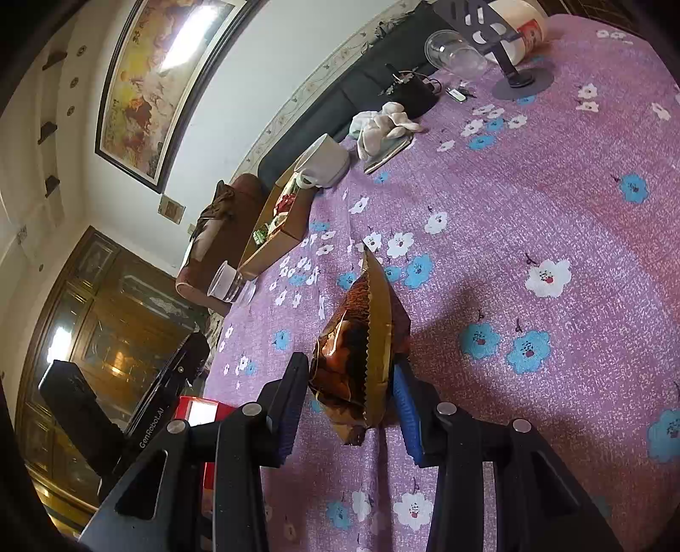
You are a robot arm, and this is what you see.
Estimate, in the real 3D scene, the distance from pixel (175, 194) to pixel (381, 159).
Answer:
Approximately 94.3in.
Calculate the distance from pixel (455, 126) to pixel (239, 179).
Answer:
Approximately 71.0in.
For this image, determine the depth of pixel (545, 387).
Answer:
Approximately 3.3in.
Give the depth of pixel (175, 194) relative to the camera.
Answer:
Approximately 75.0in.
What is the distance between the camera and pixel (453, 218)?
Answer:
Approximately 6.8in.
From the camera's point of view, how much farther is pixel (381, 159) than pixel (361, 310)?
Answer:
Approximately 7.8in.
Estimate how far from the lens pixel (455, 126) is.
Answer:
Approximately 8.8in.
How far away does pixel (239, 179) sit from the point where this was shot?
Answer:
Approximately 65.0in.
